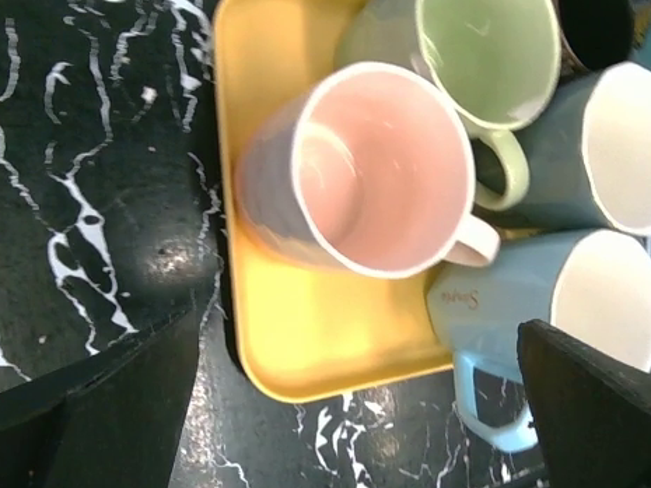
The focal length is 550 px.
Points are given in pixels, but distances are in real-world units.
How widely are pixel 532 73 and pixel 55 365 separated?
0.871 feet

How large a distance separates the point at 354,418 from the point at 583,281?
0.150 meters

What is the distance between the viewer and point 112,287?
0.261m

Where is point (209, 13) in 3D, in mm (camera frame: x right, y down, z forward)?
(-58, -116, 282)

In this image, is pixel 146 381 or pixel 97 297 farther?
pixel 97 297

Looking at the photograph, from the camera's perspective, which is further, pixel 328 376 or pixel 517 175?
pixel 328 376

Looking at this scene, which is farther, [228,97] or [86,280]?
[228,97]

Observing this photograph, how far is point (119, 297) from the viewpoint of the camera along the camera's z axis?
0.861 feet

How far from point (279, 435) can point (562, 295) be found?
165 millimetres

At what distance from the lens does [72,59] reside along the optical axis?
255 mm

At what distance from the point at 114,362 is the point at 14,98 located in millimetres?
190

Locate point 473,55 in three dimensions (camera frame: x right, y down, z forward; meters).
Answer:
(0.083, -0.105, 0.300)

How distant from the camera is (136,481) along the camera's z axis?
0.356ft

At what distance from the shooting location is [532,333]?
0.444 ft

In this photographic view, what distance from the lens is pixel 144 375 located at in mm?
112

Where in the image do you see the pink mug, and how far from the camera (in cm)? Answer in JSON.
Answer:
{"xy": [373, 171], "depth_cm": 29.3}

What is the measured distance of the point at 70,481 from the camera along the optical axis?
0.280 ft

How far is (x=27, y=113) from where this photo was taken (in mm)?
248
